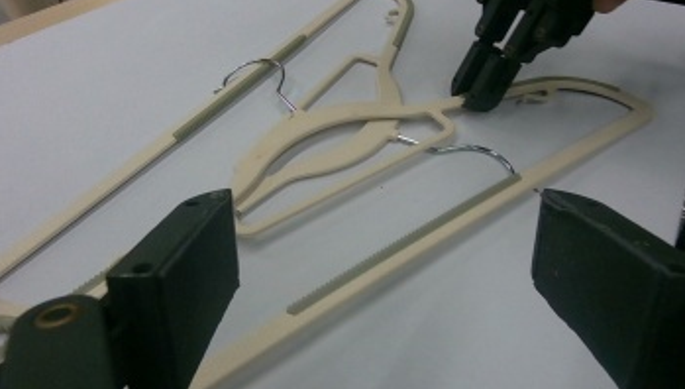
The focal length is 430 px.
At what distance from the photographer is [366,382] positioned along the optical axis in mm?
176

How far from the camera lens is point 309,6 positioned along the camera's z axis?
1.338ft

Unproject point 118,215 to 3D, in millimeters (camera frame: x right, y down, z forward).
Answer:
(-123, 11, 236)

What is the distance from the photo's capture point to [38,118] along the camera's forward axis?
0.295m

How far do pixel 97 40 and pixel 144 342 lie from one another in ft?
1.257

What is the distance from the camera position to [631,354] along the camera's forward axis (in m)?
0.071

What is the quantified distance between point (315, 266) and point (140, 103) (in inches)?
7.49

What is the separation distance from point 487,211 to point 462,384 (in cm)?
9.6

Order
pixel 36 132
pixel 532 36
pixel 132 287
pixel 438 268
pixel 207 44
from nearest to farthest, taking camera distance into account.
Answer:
pixel 132 287 → pixel 438 268 → pixel 532 36 → pixel 36 132 → pixel 207 44

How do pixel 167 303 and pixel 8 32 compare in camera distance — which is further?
pixel 8 32

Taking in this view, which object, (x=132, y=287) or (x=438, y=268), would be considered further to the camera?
(x=438, y=268)

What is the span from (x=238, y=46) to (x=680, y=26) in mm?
398

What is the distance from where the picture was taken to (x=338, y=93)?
31.3 centimetres

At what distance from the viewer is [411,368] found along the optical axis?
0.180 m

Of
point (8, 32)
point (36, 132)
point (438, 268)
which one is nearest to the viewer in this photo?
point (438, 268)

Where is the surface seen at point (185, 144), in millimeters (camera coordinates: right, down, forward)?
(-101, -32, 276)

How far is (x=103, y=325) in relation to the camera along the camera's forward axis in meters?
0.063

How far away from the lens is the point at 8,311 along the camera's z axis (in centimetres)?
19.6

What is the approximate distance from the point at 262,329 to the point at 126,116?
191mm

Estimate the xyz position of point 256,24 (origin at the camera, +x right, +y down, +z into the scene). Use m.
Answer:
(-0.078, -0.154, 0.384)

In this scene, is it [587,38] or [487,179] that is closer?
[487,179]

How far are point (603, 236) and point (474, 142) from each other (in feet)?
0.675

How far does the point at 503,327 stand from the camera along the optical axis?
0.192 meters
